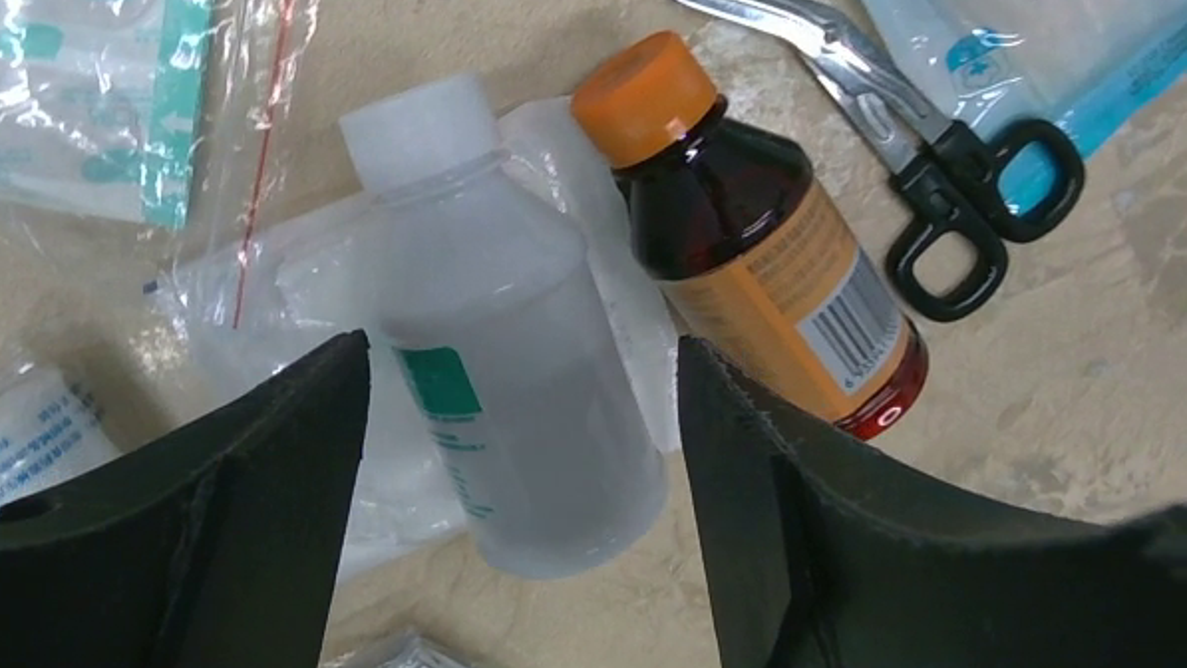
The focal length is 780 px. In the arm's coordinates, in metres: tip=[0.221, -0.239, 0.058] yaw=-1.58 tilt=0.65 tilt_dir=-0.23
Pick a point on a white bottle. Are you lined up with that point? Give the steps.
White bottle: pixel (492, 307)
Going straight down, the gripper lands at: (520, 351)
Offset right in the picture ≈ -0.005 m
Offset up in the picture ≈ 0.010 m
Picture right, in the arm's axes = (cos(yaw), sin(yaw)) = (cos(-1.58), sin(-1.58)) = (-0.009, -1.000)
Picture up, in the arm's axes = (-sin(yaw), cos(yaw)) = (1.000, -0.009)
Move = offset right · picture right + offset up · picture up = -0.005 · (-0.009, -1.000) + 0.010 · (1.000, -0.009) = (0.010, 0.005) m
Target = tip + move = (0.221, -0.239) + (0.010, 0.005) = (0.231, -0.234) m
Distance to move = √(0.010² + 0.005²) = 0.011 m
Lined up (within 0.02 m)? 0.011 < 0.02, so yes
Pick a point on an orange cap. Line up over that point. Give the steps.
Orange cap: pixel (651, 92)
Going straight down, the gripper lands at: (520, 351)
Offset right in the picture ≈ 0.029 m
Offset up in the picture ≈ 0.048 m
Picture right, in the arm's axes = (cos(yaw), sin(yaw)) = (cos(-1.58), sin(-1.58)) = (-0.009, -1.000)
Picture up, in the arm's axes = (-sin(yaw), cos(yaw)) = (1.000, -0.009)
Move = offset right · picture right + offset up · picture up = 0.029 · (-0.009, -1.000) + 0.048 · (1.000, -0.009) = (0.048, -0.029) m
Target = tip + move = (0.221, -0.239) + (0.048, -0.029) = (0.269, -0.268) m
Distance to move = √(0.048² + (-0.029)²) = 0.056 m
Already lined up (within 0.02 m)? 0.056 ≥ 0.02, so no
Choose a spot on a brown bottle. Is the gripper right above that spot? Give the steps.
Brown bottle: pixel (738, 231)
Going straight down, the gripper lands at: (520, 351)
Offset right in the picture ≈ 0.047 m
Offset up in the picture ≈ 0.020 m
Picture right, in the arm's axes = (cos(yaw), sin(yaw)) = (cos(-1.58), sin(-1.58)) = (-0.009, -1.000)
Picture up, in the arm's axes = (-sin(yaw), cos(yaw)) = (1.000, -0.009)
Move = offset right · picture right + offset up · picture up = 0.047 · (-0.009, -1.000) + 0.020 · (1.000, -0.009) = (0.020, -0.047) m
Target = tip + move = (0.221, -0.239) + (0.020, -0.047) = (0.241, -0.286) m
Distance to move = √(0.020² + (-0.047)²) = 0.051 m
Lined up (within 0.02 m)? 0.051 ≥ 0.02, so no
